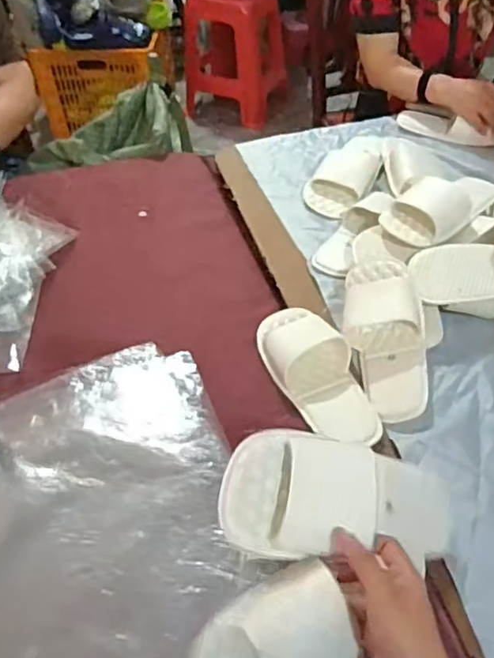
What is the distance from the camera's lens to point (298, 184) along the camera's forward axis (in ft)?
3.345

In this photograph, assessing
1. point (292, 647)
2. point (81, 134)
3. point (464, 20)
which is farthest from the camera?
point (81, 134)

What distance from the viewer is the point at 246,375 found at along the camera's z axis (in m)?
0.730

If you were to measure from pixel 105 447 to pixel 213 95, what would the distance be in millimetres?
1993

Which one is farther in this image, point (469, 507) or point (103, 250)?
point (103, 250)

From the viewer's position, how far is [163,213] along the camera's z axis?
0.990 metres

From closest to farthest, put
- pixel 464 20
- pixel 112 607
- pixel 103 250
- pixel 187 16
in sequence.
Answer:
pixel 112 607 < pixel 103 250 < pixel 464 20 < pixel 187 16

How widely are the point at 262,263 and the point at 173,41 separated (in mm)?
1890

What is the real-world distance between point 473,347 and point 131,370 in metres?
0.433

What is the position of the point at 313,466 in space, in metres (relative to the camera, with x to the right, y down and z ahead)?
(0.057, 0.114, 0.487)

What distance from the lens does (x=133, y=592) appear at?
0.568 m

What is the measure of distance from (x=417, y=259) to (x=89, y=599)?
54.1 cm

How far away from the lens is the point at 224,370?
0.741m

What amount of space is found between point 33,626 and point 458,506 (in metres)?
0.419

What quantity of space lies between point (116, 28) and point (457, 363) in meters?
1.737

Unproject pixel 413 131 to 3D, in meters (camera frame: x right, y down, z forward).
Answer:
(0.329, -0.388, 1.106)

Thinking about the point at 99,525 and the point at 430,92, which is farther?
the point at 430,92

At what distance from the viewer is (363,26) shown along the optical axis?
1.156 metres

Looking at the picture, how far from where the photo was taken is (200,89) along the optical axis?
233.3cm

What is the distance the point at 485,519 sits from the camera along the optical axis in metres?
0.585

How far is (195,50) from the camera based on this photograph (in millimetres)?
2249

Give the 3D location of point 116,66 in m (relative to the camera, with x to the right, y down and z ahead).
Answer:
(-0.431, -0.888, 2.018)

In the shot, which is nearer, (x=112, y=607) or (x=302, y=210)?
(x=112, y=607)
